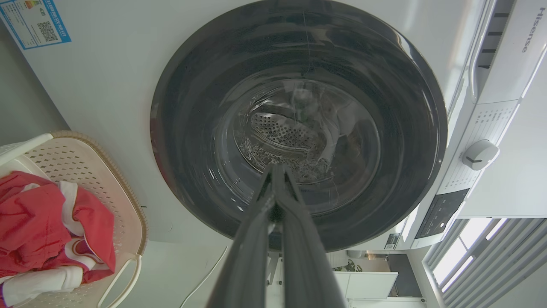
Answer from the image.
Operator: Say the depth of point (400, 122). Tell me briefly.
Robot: Around 0.304 meters.
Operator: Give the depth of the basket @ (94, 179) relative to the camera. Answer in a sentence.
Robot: It's about 0.375 meters away.
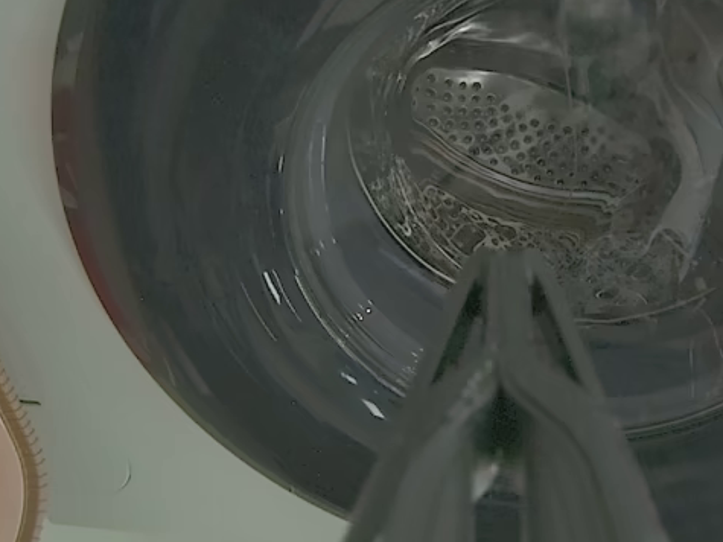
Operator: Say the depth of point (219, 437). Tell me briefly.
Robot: Around 0.472 meters.
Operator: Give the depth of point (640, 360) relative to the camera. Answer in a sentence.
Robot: It's about 0.433 meters away.
